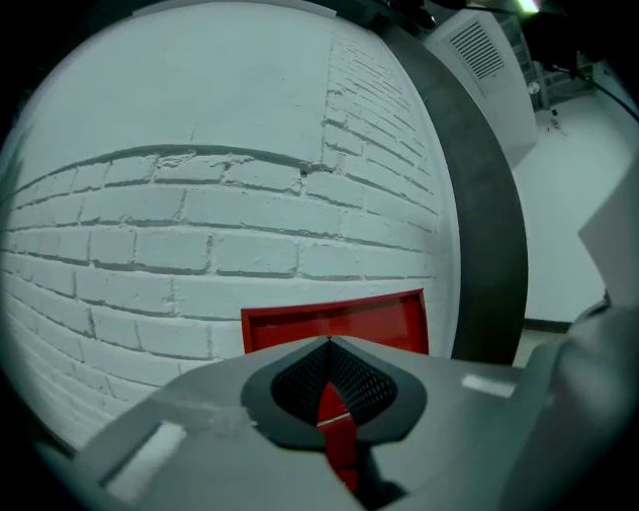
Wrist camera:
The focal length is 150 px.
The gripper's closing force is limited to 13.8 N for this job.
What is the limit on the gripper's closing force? 13.8 N
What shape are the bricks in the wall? Rectangular
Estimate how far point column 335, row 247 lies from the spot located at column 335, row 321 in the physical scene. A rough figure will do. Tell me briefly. Just about 12 centimetres.
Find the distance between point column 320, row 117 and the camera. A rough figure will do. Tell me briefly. Estimated at 24 centimetres.
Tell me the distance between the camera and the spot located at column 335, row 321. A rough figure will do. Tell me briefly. Looks like 23 centimetres.
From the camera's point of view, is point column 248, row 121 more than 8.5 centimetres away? yes
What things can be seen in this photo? A white painted brick surface, a red tray-like object, a dark grey curved band, a white vented panel and a grey gripper with black fingertips.
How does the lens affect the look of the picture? The wide lens bends straight lines into curves and leaves the corners dark.
